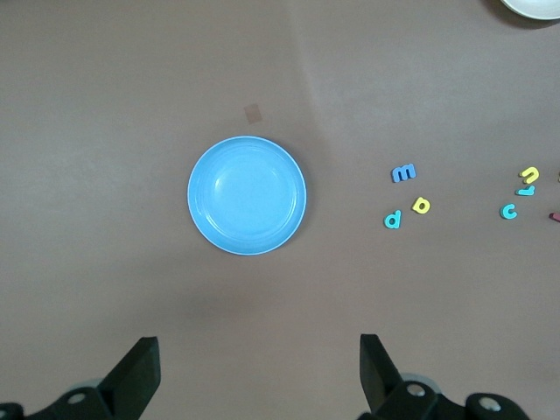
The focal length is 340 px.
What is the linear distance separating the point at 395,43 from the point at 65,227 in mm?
646

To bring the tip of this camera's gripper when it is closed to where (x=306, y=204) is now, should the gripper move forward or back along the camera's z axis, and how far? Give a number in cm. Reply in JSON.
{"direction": "forward", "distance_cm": 42.0}

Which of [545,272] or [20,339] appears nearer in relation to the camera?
[545,272]

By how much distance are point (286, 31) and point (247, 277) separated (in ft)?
1.372

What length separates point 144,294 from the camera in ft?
2.011

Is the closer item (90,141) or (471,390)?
(90,141)

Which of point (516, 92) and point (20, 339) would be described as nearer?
point (516, 92)

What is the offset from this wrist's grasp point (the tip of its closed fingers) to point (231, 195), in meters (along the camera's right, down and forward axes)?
(-0.077, -0.093, 0.414)

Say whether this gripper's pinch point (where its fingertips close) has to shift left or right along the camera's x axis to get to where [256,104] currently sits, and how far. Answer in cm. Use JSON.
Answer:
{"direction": "left", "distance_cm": 3.3}

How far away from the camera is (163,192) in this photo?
588mm

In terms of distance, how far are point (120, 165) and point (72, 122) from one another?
0.109m

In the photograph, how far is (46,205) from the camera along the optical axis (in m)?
0.597

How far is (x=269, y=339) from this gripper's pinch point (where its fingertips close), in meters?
0.483

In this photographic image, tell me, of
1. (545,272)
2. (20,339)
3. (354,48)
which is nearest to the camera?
(354,48)

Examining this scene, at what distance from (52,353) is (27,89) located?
47.8 cm

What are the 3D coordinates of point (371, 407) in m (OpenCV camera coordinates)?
(0.035, 0.076, 0.132)

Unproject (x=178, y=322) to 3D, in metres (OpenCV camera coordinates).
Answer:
(-0.192, 0.199, 0.618)

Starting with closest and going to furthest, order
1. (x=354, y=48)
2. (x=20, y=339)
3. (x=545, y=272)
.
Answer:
1. (x=354, y=48)
2. (x=545, y=272)
3. (x=20, y=339)

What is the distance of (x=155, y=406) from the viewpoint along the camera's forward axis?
64.2cm

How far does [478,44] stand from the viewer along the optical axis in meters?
0.540

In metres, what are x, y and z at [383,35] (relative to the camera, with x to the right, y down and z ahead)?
(0.163, -0.288, 0.543)

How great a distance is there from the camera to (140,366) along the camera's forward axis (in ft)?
0.424

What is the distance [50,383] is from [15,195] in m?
0.361

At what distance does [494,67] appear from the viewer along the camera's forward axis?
54.4 centimetres

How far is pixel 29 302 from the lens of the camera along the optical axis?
0.622 m

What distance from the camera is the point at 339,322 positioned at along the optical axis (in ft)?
1.998

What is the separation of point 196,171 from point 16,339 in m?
0.476
